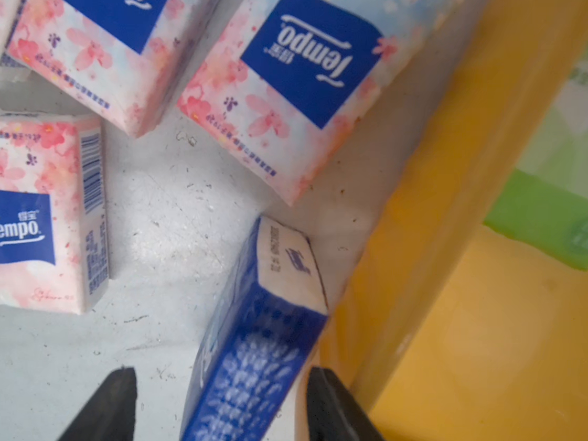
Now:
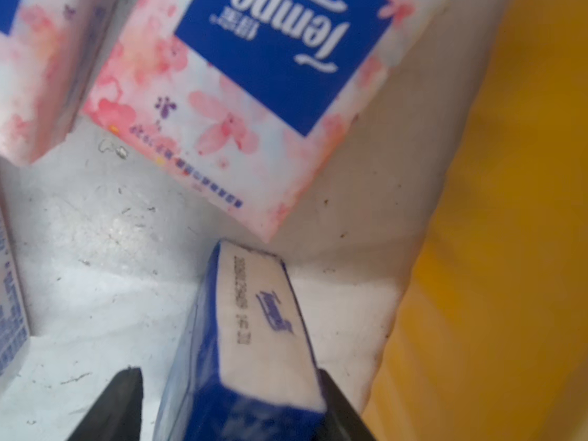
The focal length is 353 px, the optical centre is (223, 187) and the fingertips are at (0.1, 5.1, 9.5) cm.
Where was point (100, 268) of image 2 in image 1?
[166, 229]
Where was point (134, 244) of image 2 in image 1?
[193, 212]
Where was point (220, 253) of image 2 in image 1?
[260, 222]
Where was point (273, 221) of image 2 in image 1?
[296, 188]
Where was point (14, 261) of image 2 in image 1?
[106, 216]
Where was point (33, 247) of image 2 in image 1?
[120, 208]
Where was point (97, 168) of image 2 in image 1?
[173, 151]
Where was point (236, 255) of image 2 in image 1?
[272, 225]
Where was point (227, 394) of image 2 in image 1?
[262, 292]
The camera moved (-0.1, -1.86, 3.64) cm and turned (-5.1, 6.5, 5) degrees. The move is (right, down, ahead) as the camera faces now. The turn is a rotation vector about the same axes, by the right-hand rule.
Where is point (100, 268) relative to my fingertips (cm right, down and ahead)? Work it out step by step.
Match in image 1: (166, 229)
Lens distortion: small
With the camera's turn undone = (166, 229) rotated by (5.1, -6.5, -5) degrees = (127, 205)
Shift in y = 205 - 268 = -63 px
Pixels from centre = 205 - 187 = 18 px
Depth = (focal length * move down - pixels from centre * move ahead) / shift = (353 * (-1.86) - 18 * 3.64) / (-63) = (-656.58 - 65.52) / (-63) = -722.1 / (-63) = 11.5 cm
Right of the camera ~ -4.0 cm
Down from the camera ~ 2.4 cm
From the fingertips = (right, down, depth) - fingertips = (-4.0, 2.4, 11.5) - (0.1, 5.1, 9.5) = (-4.1, -2.7, 2.0) cm
Is that point where the fingertips would close? no
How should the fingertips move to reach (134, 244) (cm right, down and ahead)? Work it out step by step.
Match in image 1: (193, 212)
Lens distortion: small
With the camera's turn undone = (193, 212) rotated by (5.1, -6.5, -5) degrees = (153, 185)
Shift in y = 185 - 244 = -59 px
Pixels from centre = 185 - 187 = -2 px
Depth = (focal length * move down - pixels from centre * move ahead) / shift = (353 * (-1.86) - (-2) * 3.64) / (-59) = (-656.58 - (-7.28)) / (-59) = -649.3 / (-59) = 11.0 cm
Right of the camera ~ -2.8 cm
Down from the camera ~ 1.6 cm
From the fingertips = (right, down, depth) - fingertips = (-2.8, 1.6, 11.0) - (0.1, 5.1, 9.5) = (-2.9, -3.5, 1.5) cm
Is that point where the fingertips would close? no
